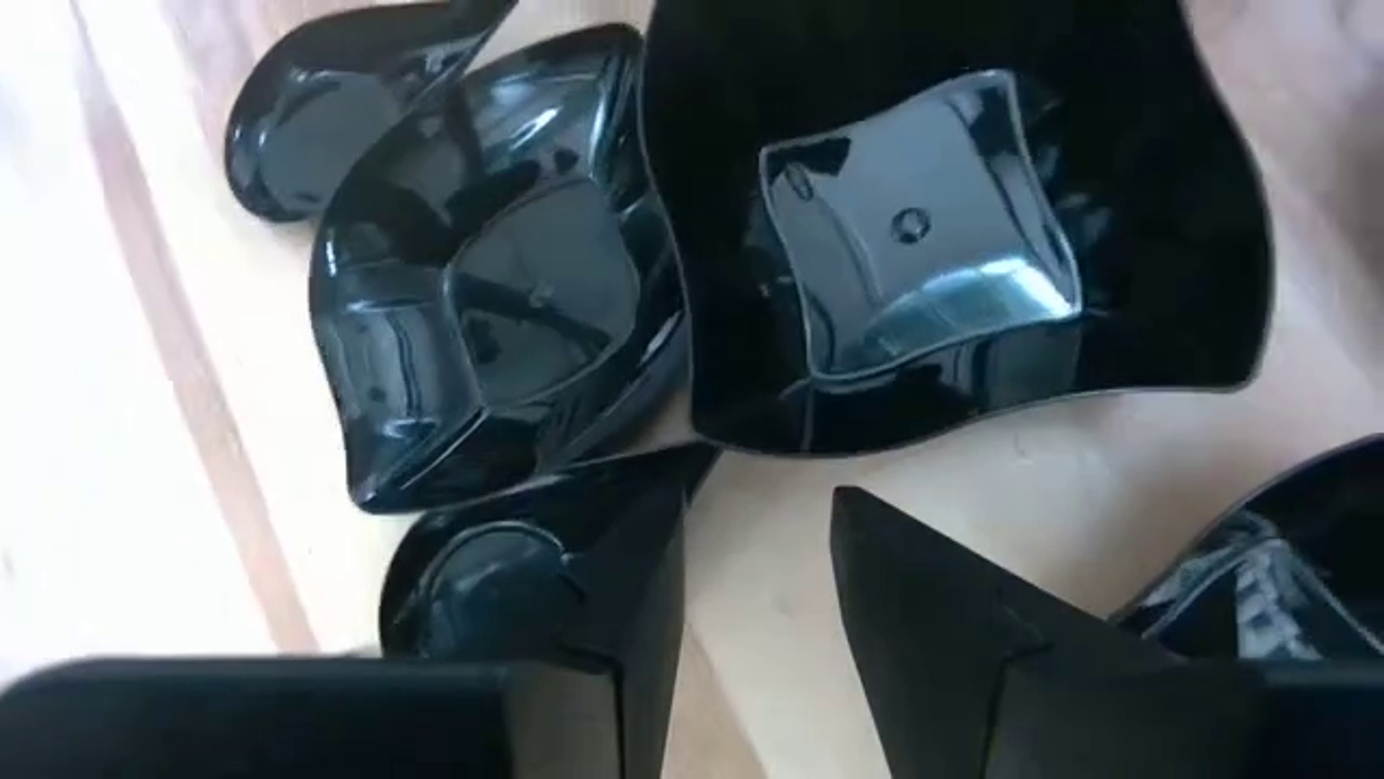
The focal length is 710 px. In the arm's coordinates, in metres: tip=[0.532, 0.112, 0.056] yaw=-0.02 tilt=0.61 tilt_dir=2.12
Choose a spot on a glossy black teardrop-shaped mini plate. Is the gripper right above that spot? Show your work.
Glossy black teardrop-shaped mini plate: at (498, 293)
Where the gripper would land: (805, 509)
Gap right in the image ≈ -0.054 m
Gap up in the image ≈ 0.041 m
Image right, in the arm's axes = (cos(yaw), sin(yaw)) = (cos(-0.02), sin(-0.02)) = (1.000, -0.020)
Image up, in the arm's axes = (-sin(yaw), cos(yaw)) = (0.020, 1.000)
Move = gap right * image right + gap up * image up = -0.054 * (1.000, -0.020) + 0.041 * (0.020, 1.000) = (-0.053, 0.042) m
Target = tip + move = (0.532, 0.112) + (-0.053, 0.042) = (0.479, 0.154) m
Length of the move = sqrt((-0.053)^2 + 0.042^2) = 0.068 m
Lined up (within 0.02 m)? 0.068 >= 0.02, so no
